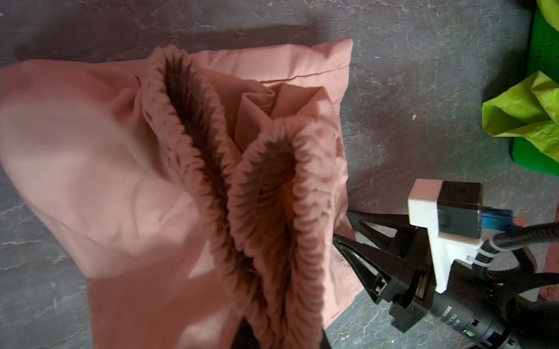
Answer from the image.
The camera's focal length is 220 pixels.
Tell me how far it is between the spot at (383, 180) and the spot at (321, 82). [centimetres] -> 17.6 centimetres.
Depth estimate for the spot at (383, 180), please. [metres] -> 0.308 metres.
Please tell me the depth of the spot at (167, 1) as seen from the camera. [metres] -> 0.191 metres.
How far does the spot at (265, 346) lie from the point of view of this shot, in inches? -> 2.5 inches.
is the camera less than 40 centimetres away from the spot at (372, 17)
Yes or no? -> Yes.
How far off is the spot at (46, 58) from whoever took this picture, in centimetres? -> 17.1 centimetres.
